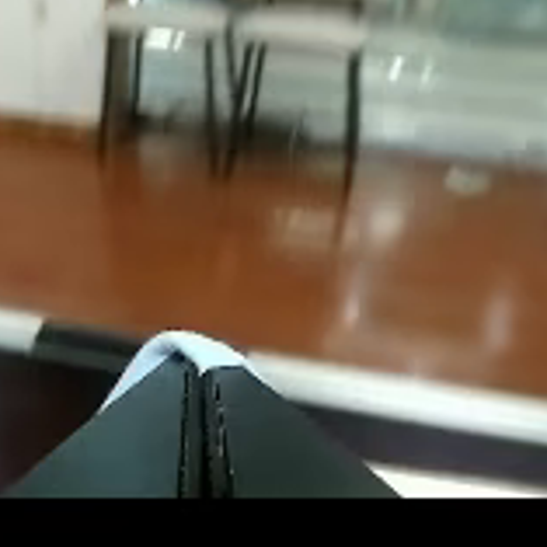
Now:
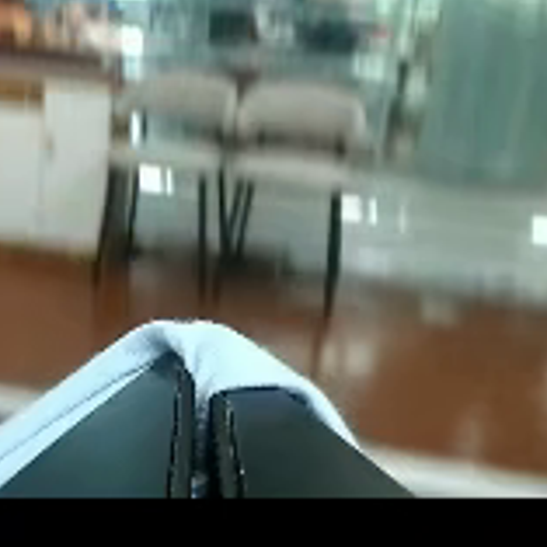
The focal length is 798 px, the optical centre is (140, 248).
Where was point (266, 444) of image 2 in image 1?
on the gripper
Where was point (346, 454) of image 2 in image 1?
on the gripper
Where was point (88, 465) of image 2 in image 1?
on the gripper
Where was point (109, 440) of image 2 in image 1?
on the gripper
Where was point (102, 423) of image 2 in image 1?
on the gripper
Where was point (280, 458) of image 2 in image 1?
on the gripper
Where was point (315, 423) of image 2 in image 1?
on the gripper
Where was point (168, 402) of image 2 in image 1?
on the gripper
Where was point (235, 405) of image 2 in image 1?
on the gripper
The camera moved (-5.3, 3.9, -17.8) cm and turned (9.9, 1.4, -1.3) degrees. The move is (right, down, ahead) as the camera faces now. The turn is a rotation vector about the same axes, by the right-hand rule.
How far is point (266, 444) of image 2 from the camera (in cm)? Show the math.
In image 1: it moves with the camera, so can't triangulate
Depth ≈ 11.7 cm
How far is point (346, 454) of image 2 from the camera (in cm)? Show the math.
In image 1: it moves with the camera, so can't triangulate
Depth ≈ 11.2 cm
